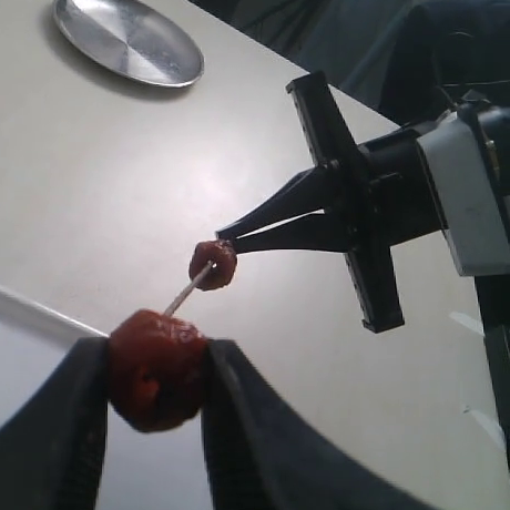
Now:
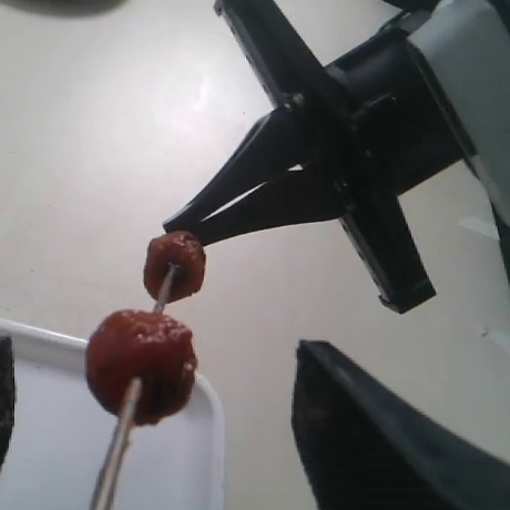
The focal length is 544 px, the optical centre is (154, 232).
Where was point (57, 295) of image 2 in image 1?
[117, 311]
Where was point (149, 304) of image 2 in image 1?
hidden
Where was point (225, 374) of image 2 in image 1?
hidden
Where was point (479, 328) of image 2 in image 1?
[462, 406]
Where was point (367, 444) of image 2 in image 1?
on the gripper
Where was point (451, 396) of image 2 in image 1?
[433, 456]
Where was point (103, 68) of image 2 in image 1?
[168, 142]
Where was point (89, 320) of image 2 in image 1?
hidden
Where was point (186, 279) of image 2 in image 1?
moved
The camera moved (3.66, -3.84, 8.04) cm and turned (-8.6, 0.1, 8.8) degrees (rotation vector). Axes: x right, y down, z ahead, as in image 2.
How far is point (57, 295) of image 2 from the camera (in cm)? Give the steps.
In image 1: (117, 311)
Lens distortion: small
Corrected for the turn = (117, 311) rotated by (8.6, -0.1, -8.8) degrees = (123, 234)
Shift in x = 123 - 57 = 66 px
Pixels from centre = 123 - 154 = -31 px
Depth = (focal length * move right - pixels from centre * move ahead) / shift = (544 * 3.66 - (-31) * 8.04) / 66 = (1991.04 - (-249.24)) / 66 = 2240.28 / 66 = 33.9 cm
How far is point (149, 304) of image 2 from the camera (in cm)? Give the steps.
In image 1: hidden, so can't triangulate
Estimated depth: about 35.8 cm
